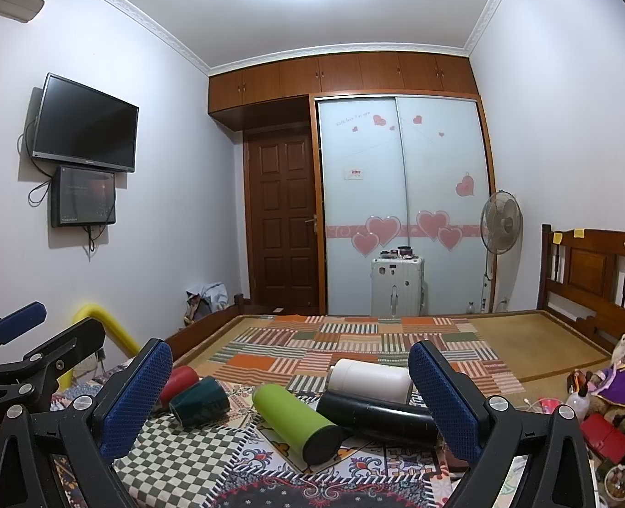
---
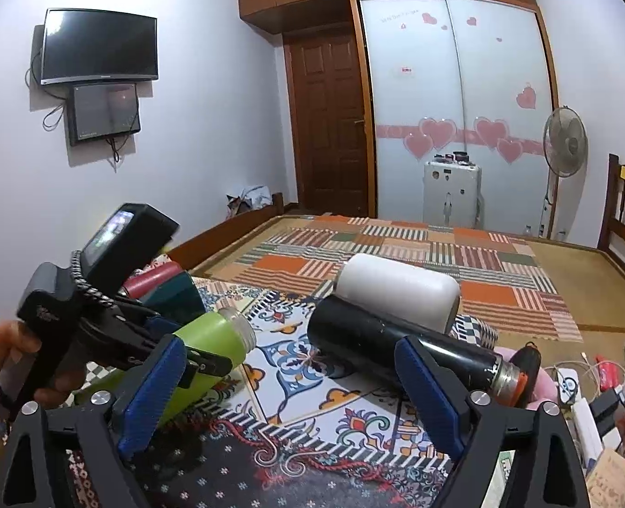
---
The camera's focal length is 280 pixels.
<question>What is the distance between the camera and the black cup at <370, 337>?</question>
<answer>Around 0.24 m.</answer>
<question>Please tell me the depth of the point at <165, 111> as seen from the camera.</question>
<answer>Maybe 1.40 m.</answer>
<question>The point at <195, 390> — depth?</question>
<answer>Approximately 0.20 m.</answer>
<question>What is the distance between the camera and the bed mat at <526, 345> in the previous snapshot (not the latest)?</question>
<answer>It's roughly 0.93 m from the lens.</answer>
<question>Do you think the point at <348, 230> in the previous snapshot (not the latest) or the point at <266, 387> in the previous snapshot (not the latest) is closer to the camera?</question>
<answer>The point at <266, 387> in the previous snapshot (not the latest) is nearer the lens.</answer>
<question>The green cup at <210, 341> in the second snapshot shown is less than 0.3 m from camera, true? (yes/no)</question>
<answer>yes</answer>
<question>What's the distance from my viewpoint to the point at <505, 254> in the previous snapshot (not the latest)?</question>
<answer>Depth: 1.91 m.</answer>
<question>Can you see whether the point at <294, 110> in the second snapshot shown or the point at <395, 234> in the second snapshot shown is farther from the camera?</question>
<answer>the point at <294, 110> in the second snapshot shown</answer>
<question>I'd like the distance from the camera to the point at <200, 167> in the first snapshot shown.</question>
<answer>2.32 m, roughly.</answer>
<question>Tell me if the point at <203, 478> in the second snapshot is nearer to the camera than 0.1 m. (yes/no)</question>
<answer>no</answer>
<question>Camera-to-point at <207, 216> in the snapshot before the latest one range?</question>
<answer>Looks like 2.47 m.</answer>
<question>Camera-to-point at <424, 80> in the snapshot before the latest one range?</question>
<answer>Approximately 2.04 m.</answer>
